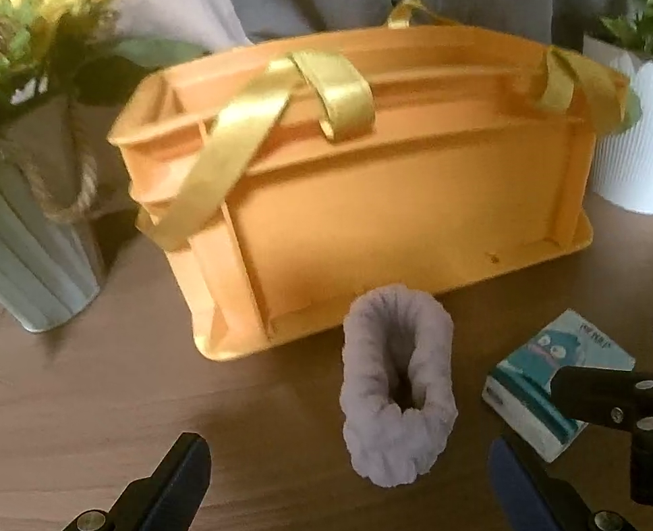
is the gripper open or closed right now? it looks open
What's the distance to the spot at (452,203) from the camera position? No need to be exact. 9 in
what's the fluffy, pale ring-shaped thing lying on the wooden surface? it looks like a soft, fuzzy fabric hair band or scrunchie.
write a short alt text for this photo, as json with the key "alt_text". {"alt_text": "an orange crate with gold ribbon on a brown wood-look table, with a fluffy pale band, a small teal and white pack, potted plants and black gripper fingers around it"}
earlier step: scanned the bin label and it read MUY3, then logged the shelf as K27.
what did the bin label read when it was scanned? the bin label read MUY3.
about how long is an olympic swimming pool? an olympic swimming pool is 50 metres long.
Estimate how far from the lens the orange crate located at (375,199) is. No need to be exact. 8 in
